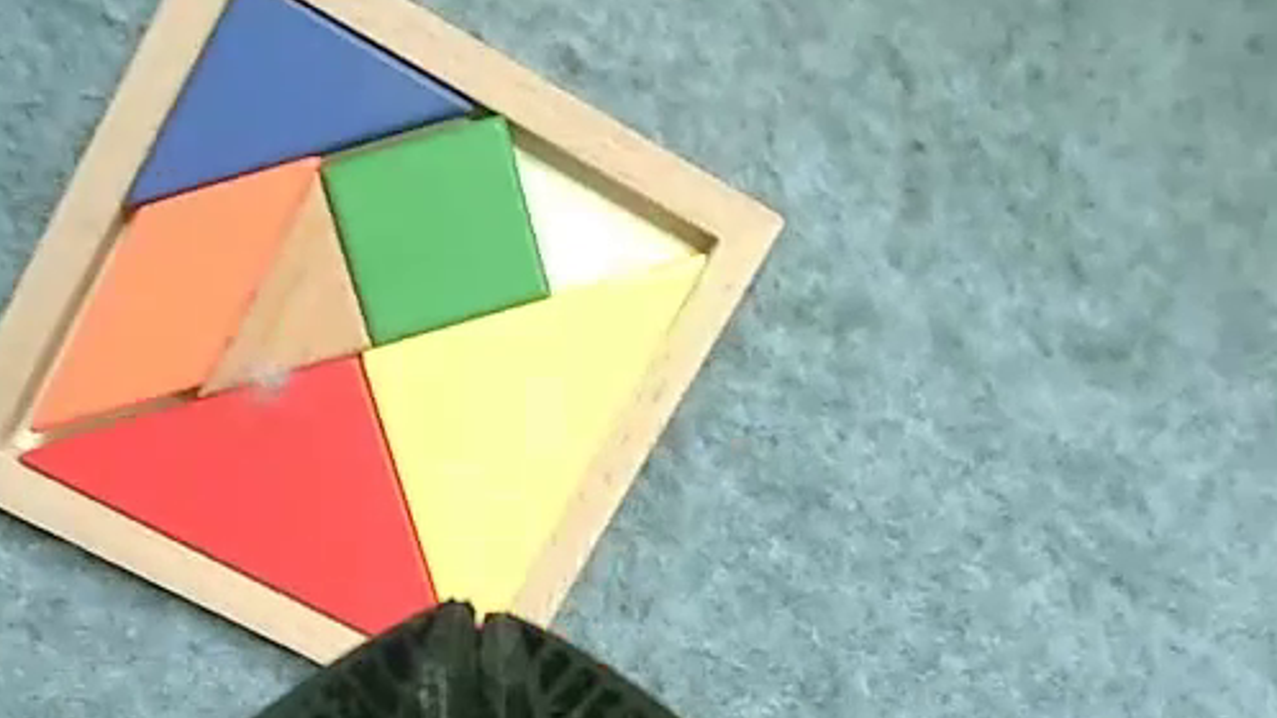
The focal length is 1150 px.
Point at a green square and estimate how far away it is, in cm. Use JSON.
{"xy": [432, 214], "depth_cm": 21.8}
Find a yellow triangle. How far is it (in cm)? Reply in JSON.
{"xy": [501, 406], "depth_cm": 22.5}
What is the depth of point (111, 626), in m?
0.236
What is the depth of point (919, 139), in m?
0.231
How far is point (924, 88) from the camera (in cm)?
23.0
